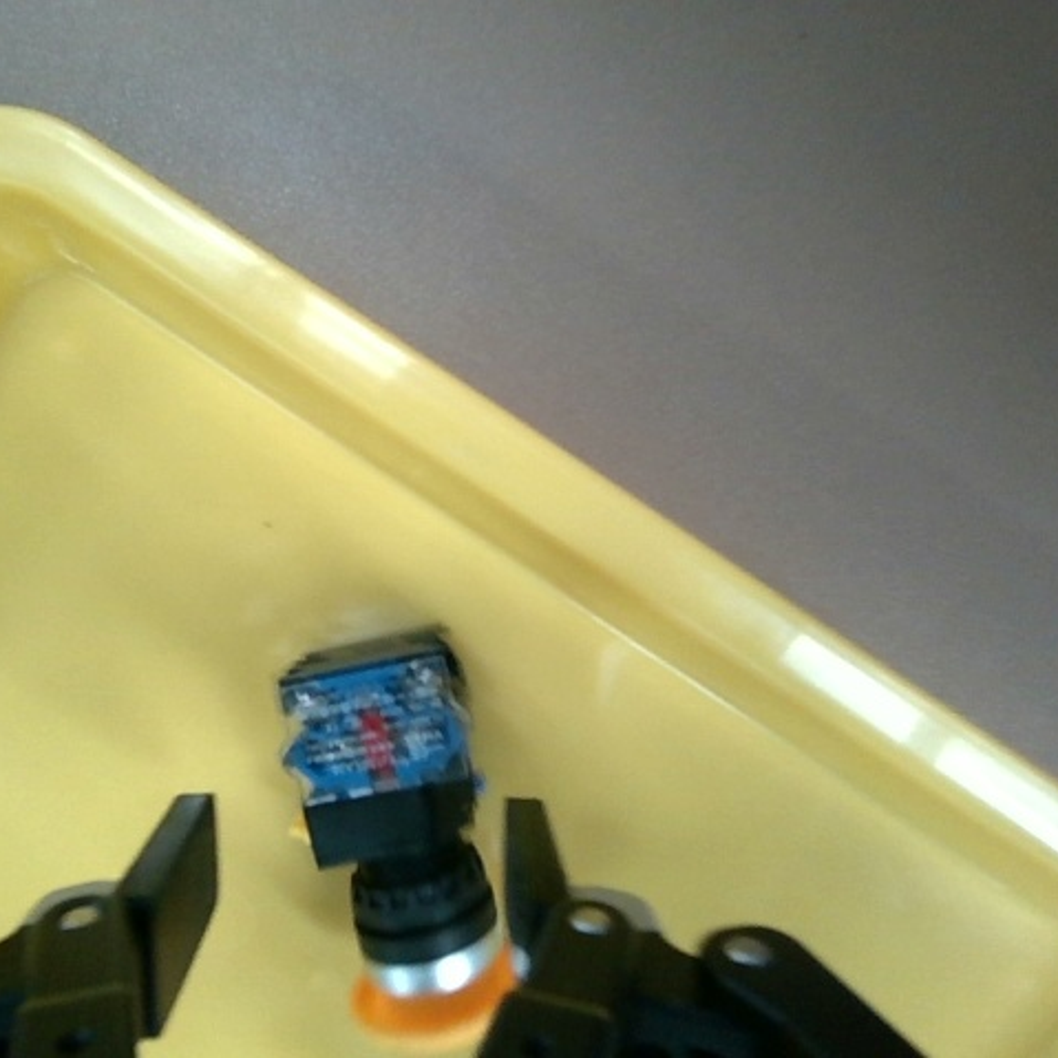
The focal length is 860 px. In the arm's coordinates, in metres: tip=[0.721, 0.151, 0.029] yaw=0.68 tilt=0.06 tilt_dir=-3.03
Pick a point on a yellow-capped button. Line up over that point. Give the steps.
Yellow-capped button: at (383, 774)
Going straight down, the gripper lands at: (365, 840)
Offset right in the picture ≈ 0.004 m
Offset up in the picture ≈ 0.013 m
Picture right, in the arm's axes = (cos(yaw), sin(yaw)) = (cos(0.68), sin(0.68)) = (0.778, 0.629)
Picture up, in the arm's axes = (-sin(yaw), cos(yaw)) = (-0.629, 0.778)
Move = offset right * picture right + offset up * picture up = 0.004 * (0.778, 0.629) + 0.013 * (-0.629, 0.778) = (-0.005, 0.013) m
Goal = tip + move = (0.721, 0.151) + (-0.005, 0.013) = (0.716, 0.164) m
Distance to move = sqrt((-0.005)^2 + 0.013^2) = 0.014 m
Lined up before the move (within 0.02 m)? 0.014 < 0.02, so yes
